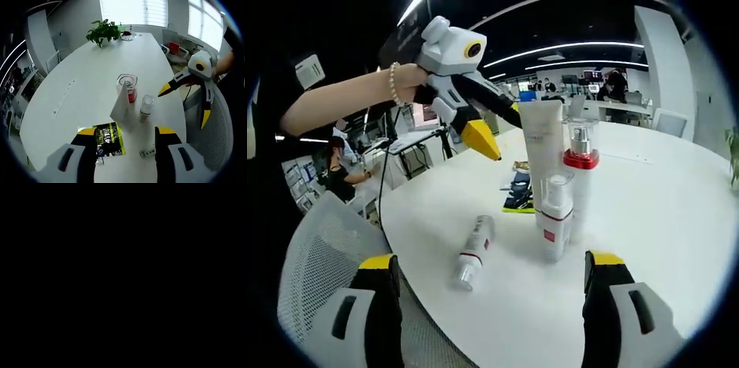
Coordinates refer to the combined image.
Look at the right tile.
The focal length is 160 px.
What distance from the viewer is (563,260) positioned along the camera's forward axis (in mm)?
186

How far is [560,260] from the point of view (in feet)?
0.617

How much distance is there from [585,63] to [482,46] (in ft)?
20.280

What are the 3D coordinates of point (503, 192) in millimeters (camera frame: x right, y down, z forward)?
(28, 19, 366)

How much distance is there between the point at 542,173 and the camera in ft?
0.662

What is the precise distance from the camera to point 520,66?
4.435 meters

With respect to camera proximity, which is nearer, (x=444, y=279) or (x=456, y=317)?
(x=456, y=317)

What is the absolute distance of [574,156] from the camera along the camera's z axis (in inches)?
6.13

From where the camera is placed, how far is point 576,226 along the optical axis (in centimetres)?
18.5

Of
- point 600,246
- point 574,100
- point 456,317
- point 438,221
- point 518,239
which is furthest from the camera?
point 574,100

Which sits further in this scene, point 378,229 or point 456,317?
point 378,229

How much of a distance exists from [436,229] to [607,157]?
0.507 m

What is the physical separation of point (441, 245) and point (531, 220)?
16.2 centimetres

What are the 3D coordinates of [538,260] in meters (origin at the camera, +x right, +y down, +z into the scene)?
(0.065, 0.104, 0.199)

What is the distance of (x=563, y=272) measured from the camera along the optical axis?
0.170 m

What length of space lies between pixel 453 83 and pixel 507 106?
0.282 feet

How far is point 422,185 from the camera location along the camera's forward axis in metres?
0.507
